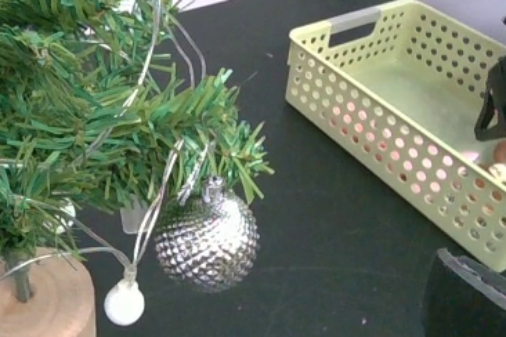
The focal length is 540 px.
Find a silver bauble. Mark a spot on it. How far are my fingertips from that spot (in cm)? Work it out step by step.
Where the fingertips would meet: pixel (178, 285), depth ≈ 9.6 cm
Silver bauble: pixel (208, 239), depth ≈ 23.0 cm
Ahead = object depth - fingertip depth = 23.0 - 9.6 = 13.4 cm
Right of the fingertips ≈ 1.3 cm
Down from the fingertips ≈ 2.7 cm
Total distance = √(ahead² + right² + down²) = √(13.4² + 1.3² + 2.7²) = 13.7 cm
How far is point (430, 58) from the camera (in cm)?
65.7
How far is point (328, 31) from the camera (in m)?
0.597
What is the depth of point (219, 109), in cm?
21.4
